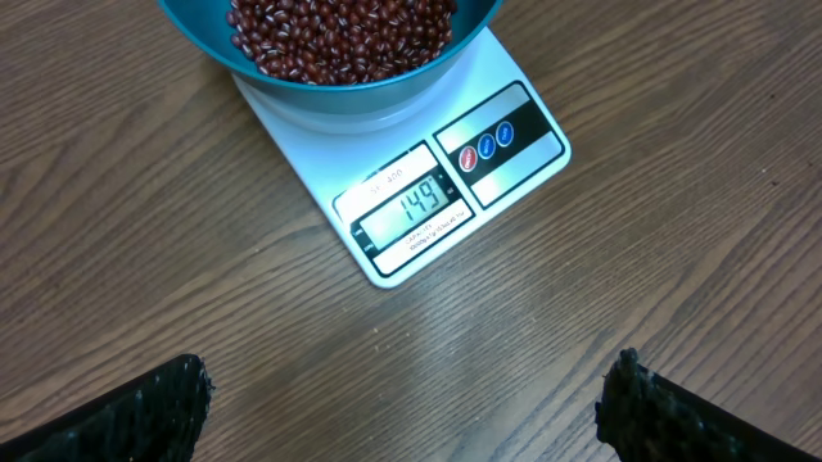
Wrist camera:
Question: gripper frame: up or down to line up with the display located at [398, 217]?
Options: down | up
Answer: down

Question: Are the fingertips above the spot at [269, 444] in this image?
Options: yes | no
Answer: yes

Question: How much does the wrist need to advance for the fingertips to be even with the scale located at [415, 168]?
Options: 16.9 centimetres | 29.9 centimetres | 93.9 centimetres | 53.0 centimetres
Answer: 16.9 centimetres

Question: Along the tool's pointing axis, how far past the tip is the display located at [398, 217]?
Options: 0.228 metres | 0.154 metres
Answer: 0.154 metres

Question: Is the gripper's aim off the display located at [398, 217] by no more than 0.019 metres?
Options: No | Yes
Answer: No

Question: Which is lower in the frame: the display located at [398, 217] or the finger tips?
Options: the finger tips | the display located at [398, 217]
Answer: the finger tips

